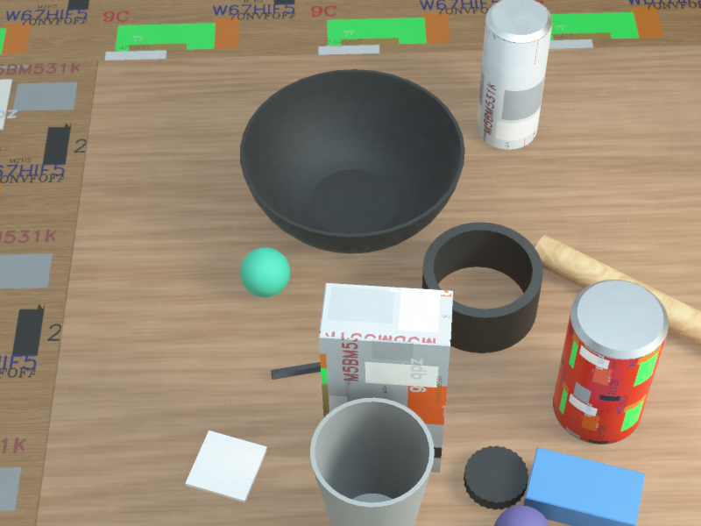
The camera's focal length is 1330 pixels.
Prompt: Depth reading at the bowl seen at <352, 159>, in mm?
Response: Approx. 1142 mm.

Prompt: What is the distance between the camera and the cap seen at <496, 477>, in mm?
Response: Approx. 949 mm.

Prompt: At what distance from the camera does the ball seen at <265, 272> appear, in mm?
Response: Approx. 1032 mm.

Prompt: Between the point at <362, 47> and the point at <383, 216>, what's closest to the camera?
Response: The point at <383, 216>.

